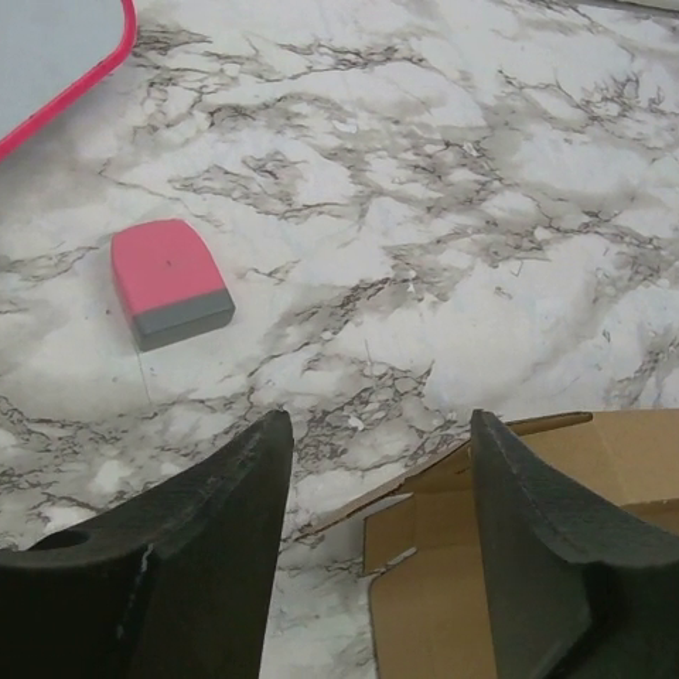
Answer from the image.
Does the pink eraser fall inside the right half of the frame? no
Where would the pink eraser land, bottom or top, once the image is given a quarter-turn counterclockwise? bottom
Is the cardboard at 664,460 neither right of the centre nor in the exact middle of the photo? no
